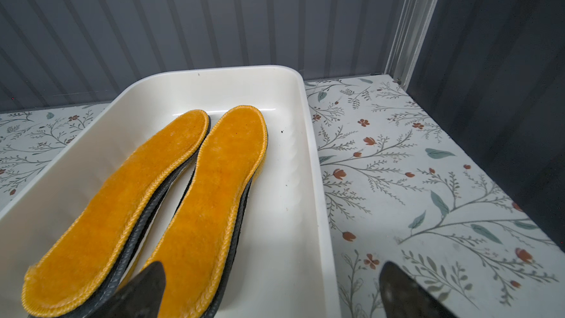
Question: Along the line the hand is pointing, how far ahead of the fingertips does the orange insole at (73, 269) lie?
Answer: 4.7 cm.

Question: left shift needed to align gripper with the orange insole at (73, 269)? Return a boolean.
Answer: True

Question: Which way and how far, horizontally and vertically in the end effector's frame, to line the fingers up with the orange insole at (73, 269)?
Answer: 15.5 cm left and 6.2 cm down.

